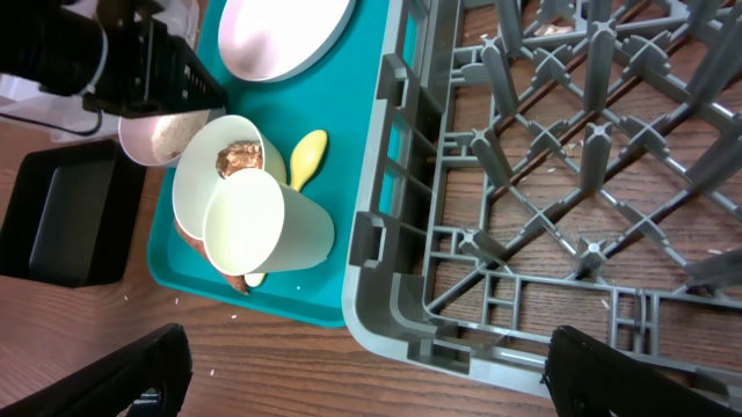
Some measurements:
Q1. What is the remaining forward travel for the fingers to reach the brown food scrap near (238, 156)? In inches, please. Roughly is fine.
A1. About 11 inches

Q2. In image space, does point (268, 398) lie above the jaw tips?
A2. No

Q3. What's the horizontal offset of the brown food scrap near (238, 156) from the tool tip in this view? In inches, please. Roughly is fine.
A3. Left by 5 inches

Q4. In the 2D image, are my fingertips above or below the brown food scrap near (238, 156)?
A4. Below

